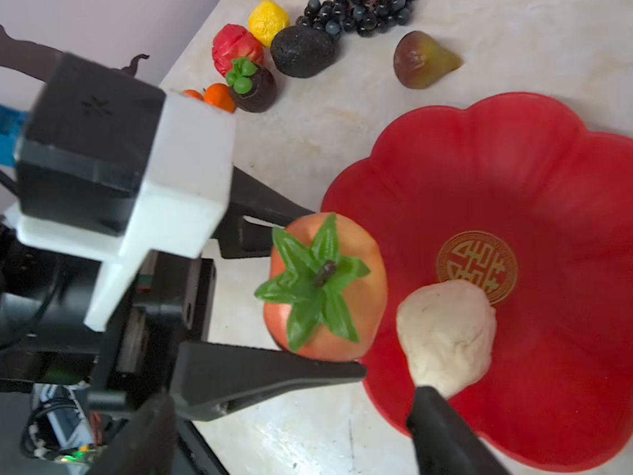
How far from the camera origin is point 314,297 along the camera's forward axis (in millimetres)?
141

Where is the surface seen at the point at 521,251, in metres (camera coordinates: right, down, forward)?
(0.164, 0.008, 0.316)

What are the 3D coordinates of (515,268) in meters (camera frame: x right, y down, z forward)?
(0.158, 0.021, 0.314)

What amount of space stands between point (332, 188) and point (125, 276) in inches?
9.98

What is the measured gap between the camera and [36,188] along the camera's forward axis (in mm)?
79

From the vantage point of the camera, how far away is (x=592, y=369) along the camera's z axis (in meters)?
0.26

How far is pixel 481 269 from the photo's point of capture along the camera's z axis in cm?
32.3

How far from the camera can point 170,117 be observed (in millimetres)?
88

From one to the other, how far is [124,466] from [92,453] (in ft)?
1.41

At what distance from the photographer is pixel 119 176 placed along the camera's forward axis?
0.08m

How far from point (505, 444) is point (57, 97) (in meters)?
0.28

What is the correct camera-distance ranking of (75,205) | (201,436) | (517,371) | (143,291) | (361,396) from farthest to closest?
(201,436) > (361,396) > (517,371) > (143,291) > (75,205)

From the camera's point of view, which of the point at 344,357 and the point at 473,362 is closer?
the point at 344,357

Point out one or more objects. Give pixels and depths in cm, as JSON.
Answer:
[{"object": "pear", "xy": [449, 329], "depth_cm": 25.8}, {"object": "tomato", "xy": [360, 277], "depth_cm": 14.3}]

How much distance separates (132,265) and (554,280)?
0.30 metres

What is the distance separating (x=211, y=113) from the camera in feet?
0.31

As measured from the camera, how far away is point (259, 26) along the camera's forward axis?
0.48 meters

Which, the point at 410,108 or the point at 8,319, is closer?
the point at 8,319
